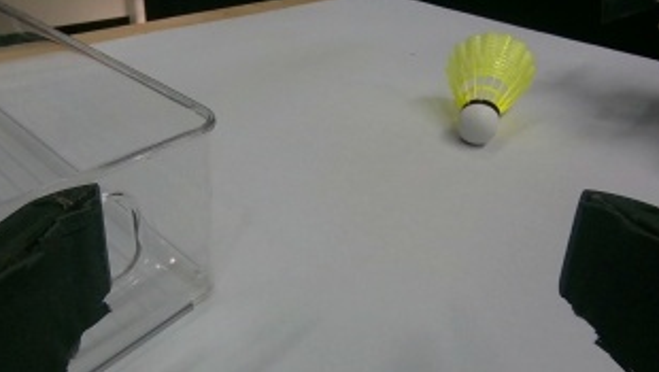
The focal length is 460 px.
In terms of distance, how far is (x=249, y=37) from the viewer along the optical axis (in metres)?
0.464

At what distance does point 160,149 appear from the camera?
5.05 inches

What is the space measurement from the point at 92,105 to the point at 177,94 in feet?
0.224

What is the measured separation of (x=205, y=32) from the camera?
46.1 centimetres

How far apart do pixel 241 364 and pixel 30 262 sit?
111 mm

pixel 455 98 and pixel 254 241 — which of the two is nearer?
pixel 254 241

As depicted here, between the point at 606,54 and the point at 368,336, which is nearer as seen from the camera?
the point at 368,336

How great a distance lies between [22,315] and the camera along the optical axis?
0.061 meters

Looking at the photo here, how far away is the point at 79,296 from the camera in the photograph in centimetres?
7.6

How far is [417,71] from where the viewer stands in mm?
441

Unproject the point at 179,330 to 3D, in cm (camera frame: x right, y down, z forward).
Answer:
(-5.6, 5.4, 16.8)

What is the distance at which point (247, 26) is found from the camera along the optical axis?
1.624 feet

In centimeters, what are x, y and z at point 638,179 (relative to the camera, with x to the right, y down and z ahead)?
(19.8, -0.4, 31.2)

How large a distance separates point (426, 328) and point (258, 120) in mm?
187

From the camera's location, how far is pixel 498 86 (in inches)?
13.04

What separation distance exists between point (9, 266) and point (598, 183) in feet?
1.050

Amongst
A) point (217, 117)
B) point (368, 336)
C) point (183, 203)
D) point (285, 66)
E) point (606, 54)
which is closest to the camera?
point (183, 203)

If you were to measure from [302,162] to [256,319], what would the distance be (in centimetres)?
12.1

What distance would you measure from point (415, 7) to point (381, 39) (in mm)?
172

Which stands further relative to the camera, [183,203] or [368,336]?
[368,336]

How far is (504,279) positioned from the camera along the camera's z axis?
0.217m

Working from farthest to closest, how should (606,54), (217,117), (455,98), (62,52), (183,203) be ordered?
(606,54)
(455,98)
(217,117)
(62,52)
(183,203)

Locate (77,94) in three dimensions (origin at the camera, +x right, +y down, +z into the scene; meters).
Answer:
(-0.118, -0.043, 0.206)
